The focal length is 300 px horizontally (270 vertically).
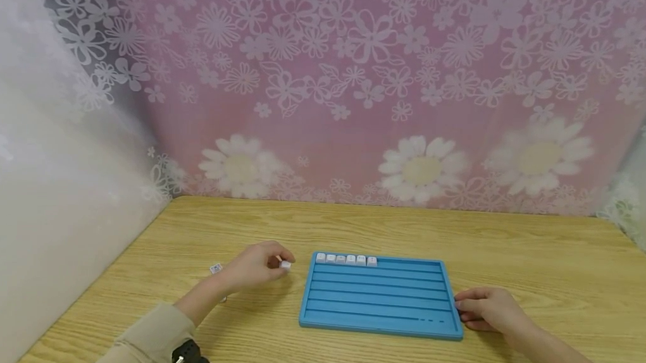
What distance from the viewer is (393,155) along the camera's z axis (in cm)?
61.4

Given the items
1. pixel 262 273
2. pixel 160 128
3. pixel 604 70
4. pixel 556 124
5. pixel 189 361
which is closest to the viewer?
pixel 189 361

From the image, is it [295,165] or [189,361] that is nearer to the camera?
[189,361]

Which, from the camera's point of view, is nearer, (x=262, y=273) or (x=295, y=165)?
(x=262, y=273)

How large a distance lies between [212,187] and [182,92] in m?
0.252

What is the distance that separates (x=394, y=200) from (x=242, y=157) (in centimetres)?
35.5

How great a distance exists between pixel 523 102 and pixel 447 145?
150 mm

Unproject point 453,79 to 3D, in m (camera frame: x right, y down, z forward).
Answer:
(0.221, -0.193, 0.507)

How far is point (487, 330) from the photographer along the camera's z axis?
0.431m

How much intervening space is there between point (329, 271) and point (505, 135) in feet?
1.424

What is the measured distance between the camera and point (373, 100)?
1.787ft

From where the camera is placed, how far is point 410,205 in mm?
695

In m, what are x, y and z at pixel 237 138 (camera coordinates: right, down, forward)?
(-0.177, -0.100, 0.638)

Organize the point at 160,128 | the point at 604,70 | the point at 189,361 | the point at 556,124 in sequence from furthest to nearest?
1. the point at 160,128
2. the point at 556,124
3. the point at 604,70
4. the point at 189,361

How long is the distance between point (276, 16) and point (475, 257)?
577mm

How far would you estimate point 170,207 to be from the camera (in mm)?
722

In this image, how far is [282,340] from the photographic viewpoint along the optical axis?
0.439 meters

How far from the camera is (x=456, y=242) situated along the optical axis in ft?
1.956

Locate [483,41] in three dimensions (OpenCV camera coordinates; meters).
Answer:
(0.254, -0.247, 0.471)

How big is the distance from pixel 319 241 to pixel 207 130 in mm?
340

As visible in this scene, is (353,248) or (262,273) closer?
(262,273)

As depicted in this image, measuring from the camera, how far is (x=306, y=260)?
55.8 centimetres

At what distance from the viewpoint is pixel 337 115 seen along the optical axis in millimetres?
568
